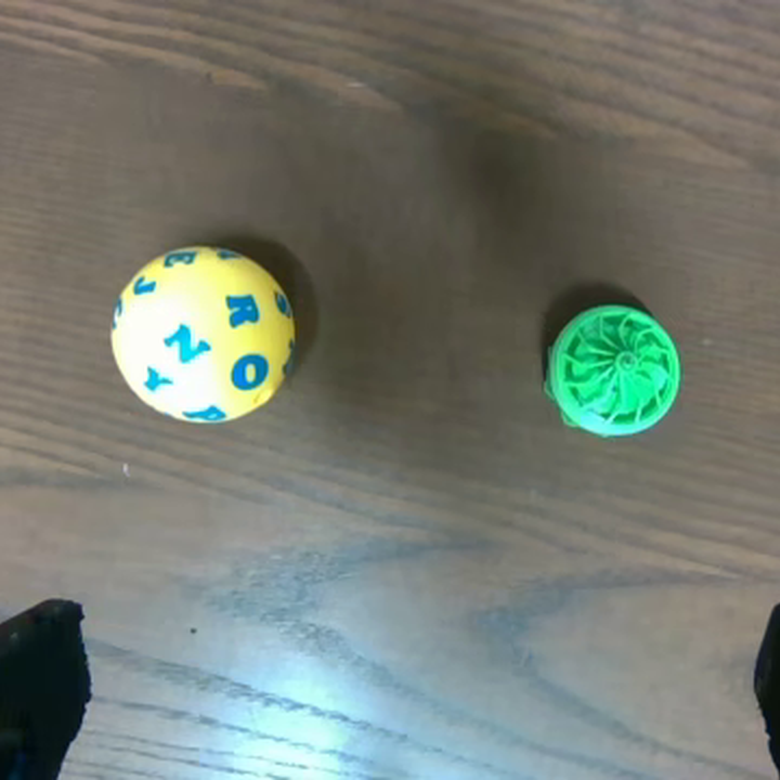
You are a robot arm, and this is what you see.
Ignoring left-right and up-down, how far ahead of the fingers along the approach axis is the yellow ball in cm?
around 15.4 cm
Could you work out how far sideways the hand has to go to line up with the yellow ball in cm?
left by 7.0 cm
